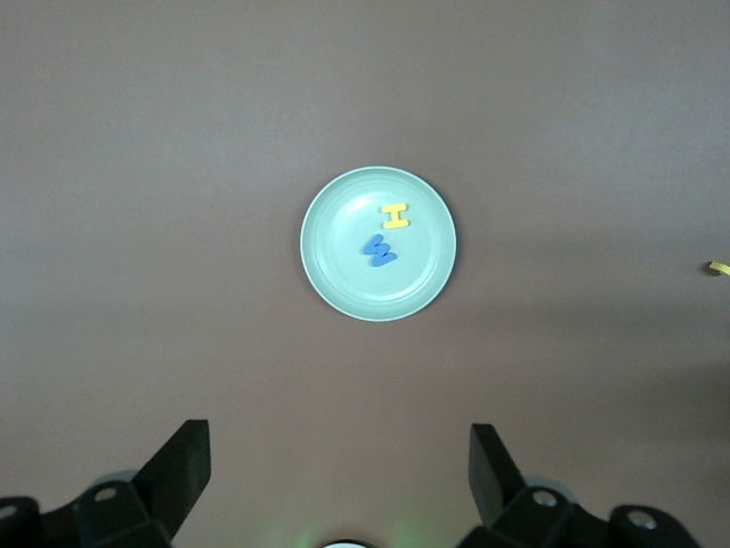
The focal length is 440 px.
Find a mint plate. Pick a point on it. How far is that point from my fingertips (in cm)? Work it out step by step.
Where the fingertips would meet: pixel (340, 446), depth ≈ 16.4 cm
Mint plate: pixel (331, 275), depth ≈ 59.4 cm
Ahead = object depth − fingertip depth = 59.4 − 16.4 = 43.0 cm
Right of the fingertips ≈ -4.0 cm
Down from the fingertips ≈ -6.7 cm
Distance = √(ahead² + right² + down²) = √(43.0² + (-4.0)² + (-6.7)²) = 43.7 cm
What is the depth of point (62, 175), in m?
0.608
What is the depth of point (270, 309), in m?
0.622
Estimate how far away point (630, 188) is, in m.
0.549
